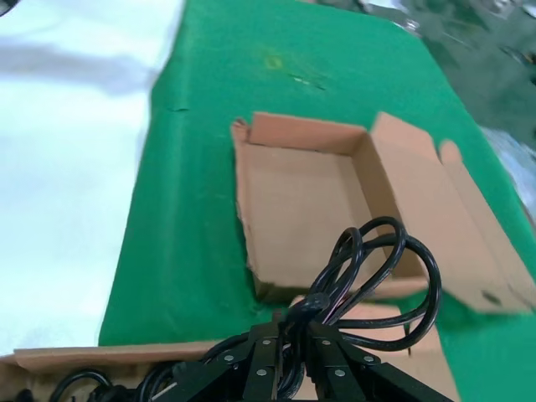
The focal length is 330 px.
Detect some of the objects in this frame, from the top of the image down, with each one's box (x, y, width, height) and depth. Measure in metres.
- white sheet: [0, 0, 184, 355], 0.494 m
- open cardboard box: [232, 113, 304, 199], 0.471 m
- open cardboard box: [0, 304, 459, 98], 0.266 m

